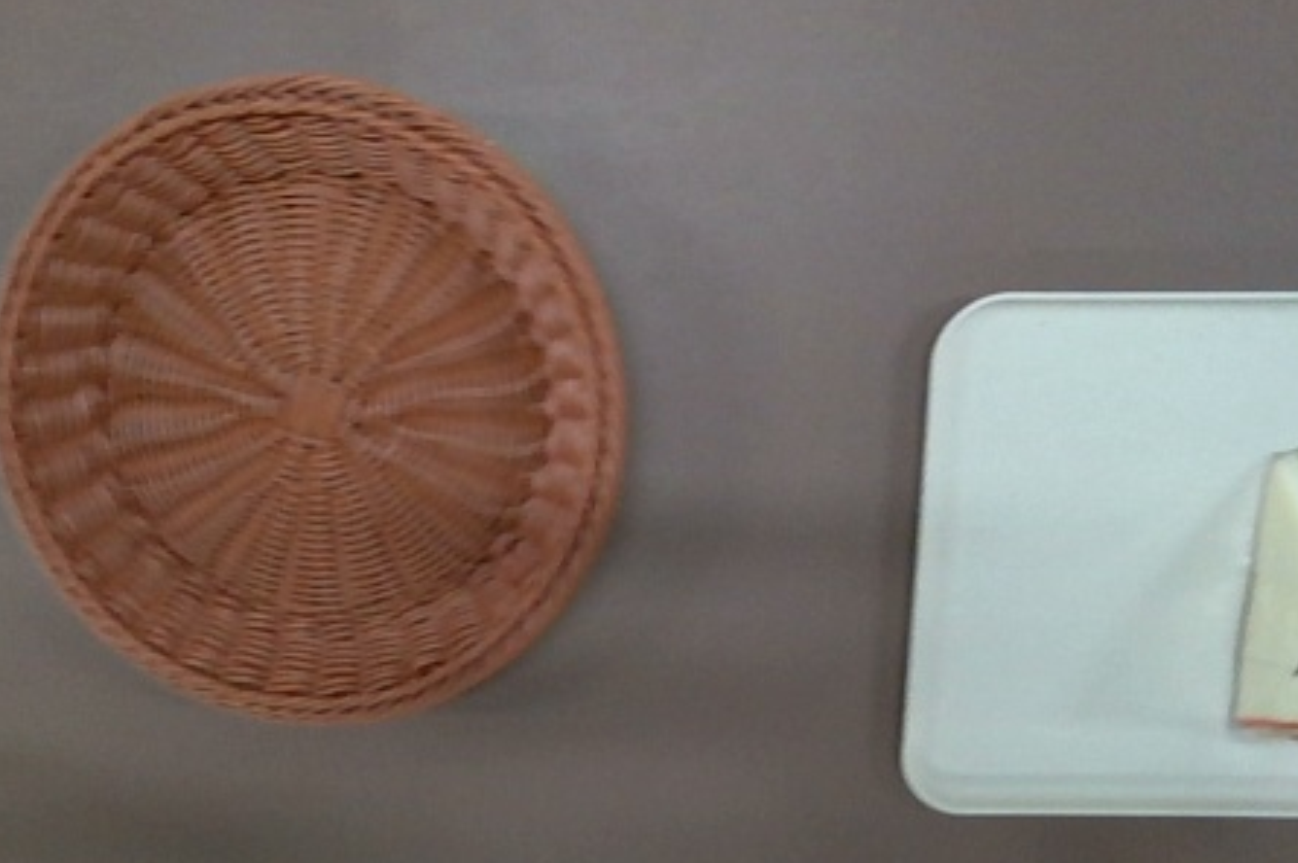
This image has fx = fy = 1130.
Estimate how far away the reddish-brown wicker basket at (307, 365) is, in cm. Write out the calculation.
True size ≈ 28.8 cm
Edge pixels: (307, 77), (307, 718)
Size in pixels = 718 − 77 = 641 px
Distance from the camera = focal length × true size ÷ size in pixels = 1130 × 28.8 ÷ 641 = 50.8 cm
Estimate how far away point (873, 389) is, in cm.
54.8
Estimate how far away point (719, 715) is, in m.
0.591
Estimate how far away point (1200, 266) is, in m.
0.526
